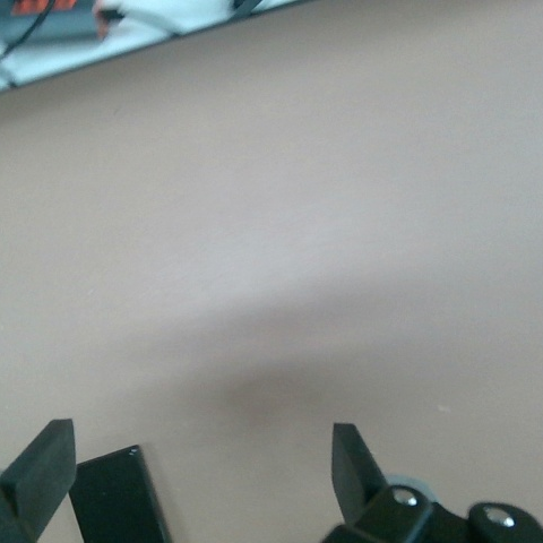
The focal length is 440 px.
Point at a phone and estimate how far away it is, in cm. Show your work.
Location: (118, 498)
Opposite edges: (77, 519), (155, 492)
Size in the image = sqrt((155 - 77)^2 + (519 - 492)^2) = 83 px
Actual size: about 7.5 cm
Depth = focal length * actual size / size in the image = 440 * 7.5 / 83 = 39.8 cm
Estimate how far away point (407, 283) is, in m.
0.379
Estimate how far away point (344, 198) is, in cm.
38.5
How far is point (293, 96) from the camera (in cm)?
39.1
